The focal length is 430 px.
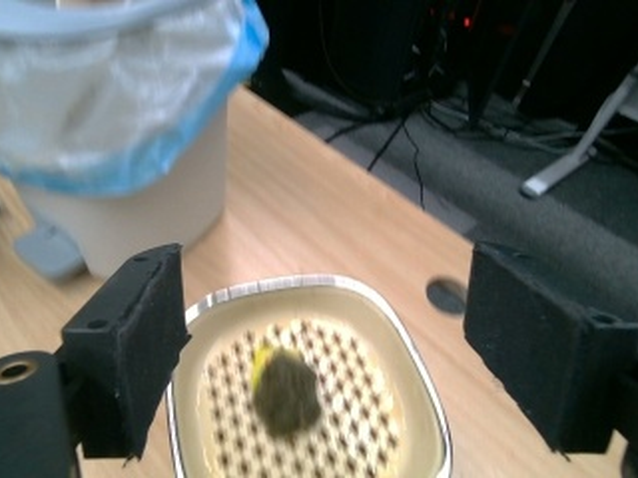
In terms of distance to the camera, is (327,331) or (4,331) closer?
(327,331)

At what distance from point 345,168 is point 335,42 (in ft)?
4.65

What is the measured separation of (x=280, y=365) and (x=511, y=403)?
0.24m

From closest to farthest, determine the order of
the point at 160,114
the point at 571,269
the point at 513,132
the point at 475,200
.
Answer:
1. the point at 160,114
2. the point at 571,269
3. the point at 475,200
4. the point at 513,132

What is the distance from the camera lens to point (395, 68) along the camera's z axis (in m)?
1.74

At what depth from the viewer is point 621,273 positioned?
1488 mm

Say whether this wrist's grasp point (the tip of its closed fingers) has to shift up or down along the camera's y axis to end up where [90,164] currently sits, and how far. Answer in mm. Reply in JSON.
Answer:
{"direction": "up", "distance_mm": 56}

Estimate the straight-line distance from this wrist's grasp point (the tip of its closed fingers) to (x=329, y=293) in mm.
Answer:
175

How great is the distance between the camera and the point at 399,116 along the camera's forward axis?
1920 mm

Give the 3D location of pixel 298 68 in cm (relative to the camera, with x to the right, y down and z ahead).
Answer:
(-9.9, -78.9, 199.8)

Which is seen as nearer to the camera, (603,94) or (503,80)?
(603,94)

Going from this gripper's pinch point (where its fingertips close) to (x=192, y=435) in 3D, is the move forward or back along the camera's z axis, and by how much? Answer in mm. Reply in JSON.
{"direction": "forward", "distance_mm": 111}

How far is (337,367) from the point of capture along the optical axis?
0.886 feet

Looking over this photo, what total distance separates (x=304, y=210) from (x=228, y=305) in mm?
261

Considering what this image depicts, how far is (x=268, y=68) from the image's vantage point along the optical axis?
184.5cm

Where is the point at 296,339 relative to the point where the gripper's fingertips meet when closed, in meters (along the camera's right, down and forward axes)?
(-0.016, 0.058, 0.166)

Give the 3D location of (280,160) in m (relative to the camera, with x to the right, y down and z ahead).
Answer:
(-0.052, -0.104, 0.568)

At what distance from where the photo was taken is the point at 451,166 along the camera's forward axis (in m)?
1.76

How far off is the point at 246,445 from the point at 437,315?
0.26 meters

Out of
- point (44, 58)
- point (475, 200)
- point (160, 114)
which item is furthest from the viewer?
point (475, 200)

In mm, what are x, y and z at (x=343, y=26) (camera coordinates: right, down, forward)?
(97, -850, 1738)

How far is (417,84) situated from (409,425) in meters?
1.86

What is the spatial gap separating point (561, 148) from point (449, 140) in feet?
1.63

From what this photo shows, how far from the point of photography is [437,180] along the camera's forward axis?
168.6 cm

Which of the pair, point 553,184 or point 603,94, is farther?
point 603,94

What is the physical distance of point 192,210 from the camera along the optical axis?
406mm

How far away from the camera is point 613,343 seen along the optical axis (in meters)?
0.07
